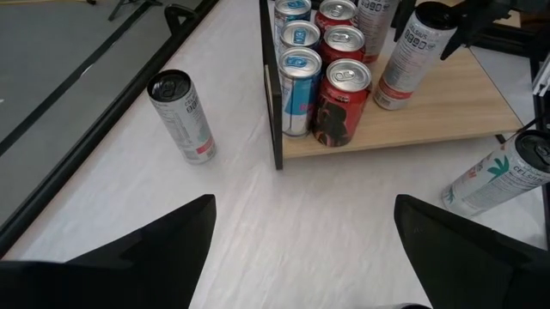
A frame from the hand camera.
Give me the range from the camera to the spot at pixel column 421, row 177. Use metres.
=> Approximately 0.449 m.
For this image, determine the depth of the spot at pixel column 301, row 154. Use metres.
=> I'd say 0.420 m.
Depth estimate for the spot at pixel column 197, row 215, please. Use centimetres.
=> About 8.7 cm from the camera.
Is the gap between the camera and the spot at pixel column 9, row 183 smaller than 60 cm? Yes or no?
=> no
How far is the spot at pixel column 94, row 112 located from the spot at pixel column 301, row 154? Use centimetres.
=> Looks like 148.5 cm.
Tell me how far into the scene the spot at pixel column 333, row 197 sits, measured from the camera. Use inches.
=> Depth: 17.0 in.
